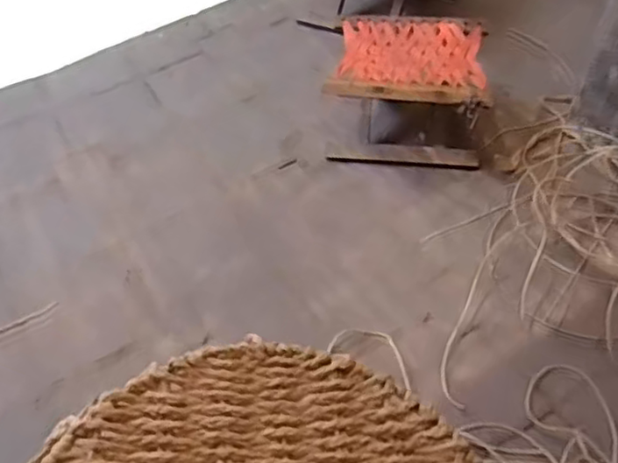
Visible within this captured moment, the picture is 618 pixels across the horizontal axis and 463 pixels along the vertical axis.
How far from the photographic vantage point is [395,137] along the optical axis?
52.02 inches

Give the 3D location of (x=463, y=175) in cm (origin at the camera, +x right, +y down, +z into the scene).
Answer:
(28.8, -10.6, 123.7)

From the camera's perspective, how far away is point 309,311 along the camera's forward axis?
1064mm

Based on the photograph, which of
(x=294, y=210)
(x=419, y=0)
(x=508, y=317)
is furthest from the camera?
(x=419, y=0)

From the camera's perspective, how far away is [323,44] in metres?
1.56

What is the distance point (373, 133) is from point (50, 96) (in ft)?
2.31

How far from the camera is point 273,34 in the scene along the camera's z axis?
1.59 metres

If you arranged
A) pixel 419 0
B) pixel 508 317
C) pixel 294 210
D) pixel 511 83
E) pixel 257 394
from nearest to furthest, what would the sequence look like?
pixel 257 394, pixel 508 317, pixel 294 210, pixel 511 83, pixel 419 0

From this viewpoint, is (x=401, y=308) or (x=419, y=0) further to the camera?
(x=419, y=0)

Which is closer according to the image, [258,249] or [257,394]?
[257,394]

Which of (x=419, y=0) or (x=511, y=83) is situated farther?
(x=419, y=0)

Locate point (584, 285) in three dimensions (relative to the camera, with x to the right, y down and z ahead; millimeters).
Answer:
(443, 86, 1081)

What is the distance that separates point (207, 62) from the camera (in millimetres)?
1523

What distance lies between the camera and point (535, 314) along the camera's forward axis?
3.464 ft

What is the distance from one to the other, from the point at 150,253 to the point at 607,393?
2.436 ft

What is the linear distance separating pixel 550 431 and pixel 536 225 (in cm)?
33.3

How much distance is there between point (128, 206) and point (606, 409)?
0.83m

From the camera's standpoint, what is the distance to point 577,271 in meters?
1.10

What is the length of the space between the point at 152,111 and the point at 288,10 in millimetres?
470

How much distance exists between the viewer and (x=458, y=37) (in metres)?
1.21

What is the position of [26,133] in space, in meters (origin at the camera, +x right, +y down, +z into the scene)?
(-0.584, -0.203, 1.336)

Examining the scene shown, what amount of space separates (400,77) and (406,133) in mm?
204

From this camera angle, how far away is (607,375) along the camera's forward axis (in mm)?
996
